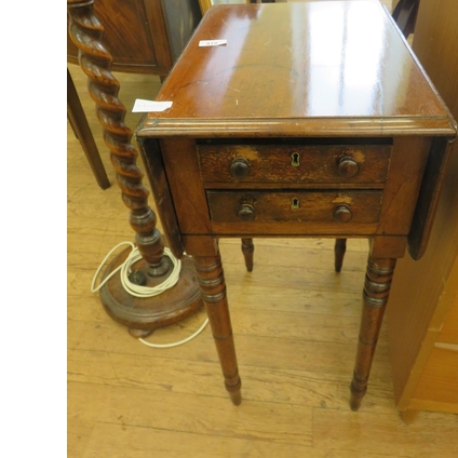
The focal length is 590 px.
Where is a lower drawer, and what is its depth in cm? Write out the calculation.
Location: (295, 205)
Edge pixels: (209, 205), (379, 207)
Size in pixels = √((379 − 209)² + (207 − 205)²) = 170 px
Actual size ≈ 24.4 cm
Depth = focal length × actual size / size in pixels = 590 × 24.4 / 170 = 84.7 cm
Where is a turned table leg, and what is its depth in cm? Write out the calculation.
Location: (219, 319)
Edge pixels: (206, 256), (237, 404)
Size in pixels = √((237 − 206)² + (404 − 256)²) = 151 px
Actual size ≈ 25.5 cm
Depth = focal length × actual size / size in pixels = 590 × 25.5 / 151 = 99.6 cm
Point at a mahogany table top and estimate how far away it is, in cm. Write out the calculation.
Location: (300, 76)
Edge pixels: (166, 80), (426, 76)
Size in pixels = √((426 − 166)² + (80 − 76)²) = 260 px
Actual size ≈ 37.4 cm
Depth = focal length × actual size / size in pixels = 590 × 37.4 / 260 = 84.9 cm
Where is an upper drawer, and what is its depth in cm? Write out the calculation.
Location: (295, 163)
Edge pixels: (200, 163), (388, 163)
Size in pixels = 388 − 200 = 188 px
Actual size ≈ 25.3 cm
Depth = focal length × actual size / size in pixels = 590 × 25.3 / 188 = 79.4 cm
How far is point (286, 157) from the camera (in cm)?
79.3
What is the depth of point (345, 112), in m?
0.767
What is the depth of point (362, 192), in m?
0.824
